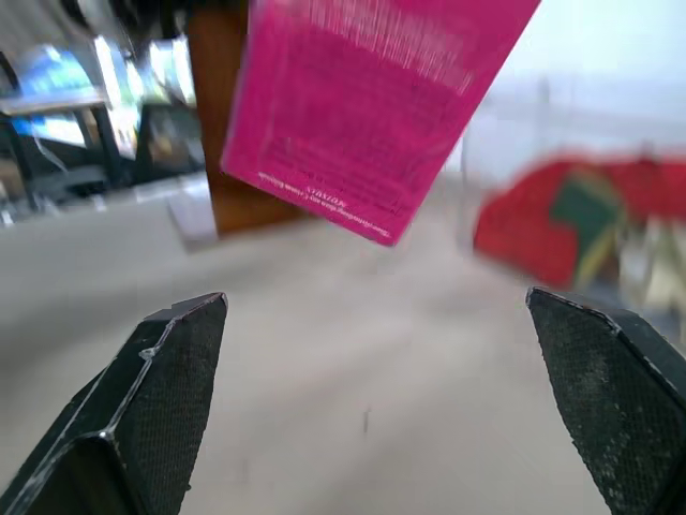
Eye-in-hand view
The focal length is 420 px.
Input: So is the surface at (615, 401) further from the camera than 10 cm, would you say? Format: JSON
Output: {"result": false}
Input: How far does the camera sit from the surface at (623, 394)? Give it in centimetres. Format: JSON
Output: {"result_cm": 6.8}
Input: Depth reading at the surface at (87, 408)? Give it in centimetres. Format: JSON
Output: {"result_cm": 5.9}
